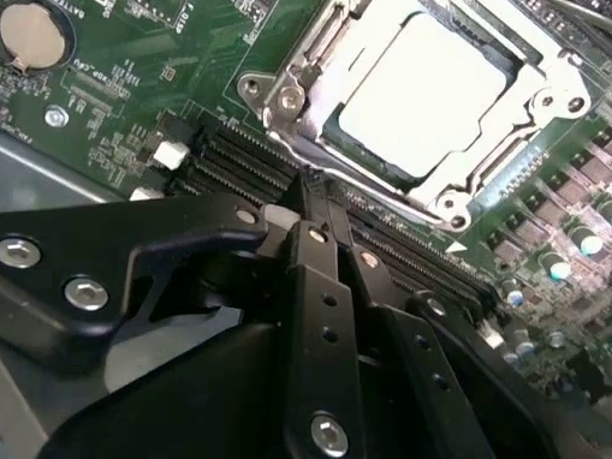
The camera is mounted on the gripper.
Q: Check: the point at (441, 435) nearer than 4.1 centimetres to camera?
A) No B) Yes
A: A
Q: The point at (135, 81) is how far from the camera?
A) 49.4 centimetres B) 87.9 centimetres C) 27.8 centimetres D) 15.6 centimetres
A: D
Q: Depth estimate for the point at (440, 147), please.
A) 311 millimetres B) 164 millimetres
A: B
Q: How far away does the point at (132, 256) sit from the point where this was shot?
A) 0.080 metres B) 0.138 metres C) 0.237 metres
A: A
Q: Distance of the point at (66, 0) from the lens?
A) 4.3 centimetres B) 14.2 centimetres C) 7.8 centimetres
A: B
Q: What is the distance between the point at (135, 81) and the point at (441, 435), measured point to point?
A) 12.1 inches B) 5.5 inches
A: B
